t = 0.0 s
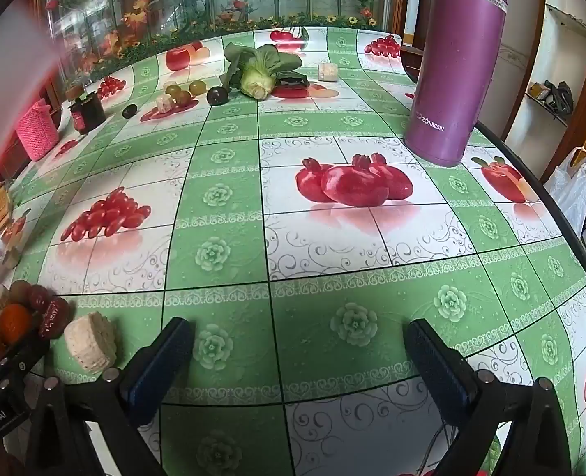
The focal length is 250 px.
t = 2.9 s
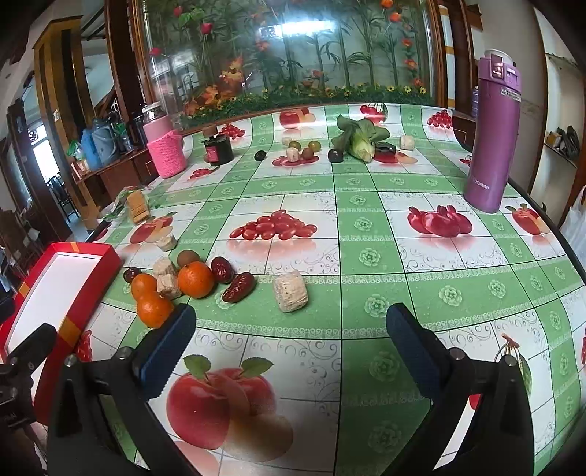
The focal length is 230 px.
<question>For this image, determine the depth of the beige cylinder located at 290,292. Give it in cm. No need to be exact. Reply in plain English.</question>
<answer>The camera's distance to the beige cylinder located at 290,292 comes out to 15 cm.</answer>
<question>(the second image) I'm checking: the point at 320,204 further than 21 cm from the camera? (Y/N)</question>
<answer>Y</answer>
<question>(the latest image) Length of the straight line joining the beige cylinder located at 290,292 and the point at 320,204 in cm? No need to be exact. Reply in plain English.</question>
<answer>Taking depth into account, the beige cylinder located at 290,292 and the point at 320,204 are 15 cm apart.</answer>
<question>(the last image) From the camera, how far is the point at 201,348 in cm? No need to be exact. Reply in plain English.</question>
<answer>The camera is separated from the point at 201,348 by 15 cm.</answer>
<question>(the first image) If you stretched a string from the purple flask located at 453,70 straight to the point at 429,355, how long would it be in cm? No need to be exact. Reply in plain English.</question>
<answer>The distance of the purple flask located at 453,70 from the point at 429,355 is about 20 cm.</answer>
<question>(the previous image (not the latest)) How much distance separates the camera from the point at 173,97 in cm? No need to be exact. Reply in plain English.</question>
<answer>From the look of it, the point at 173,97 is 28 cm from the camera.</answer>
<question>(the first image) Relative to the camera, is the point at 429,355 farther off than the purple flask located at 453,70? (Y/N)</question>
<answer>N</answer>
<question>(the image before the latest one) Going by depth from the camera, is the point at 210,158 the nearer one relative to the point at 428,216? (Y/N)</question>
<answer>N</answer>
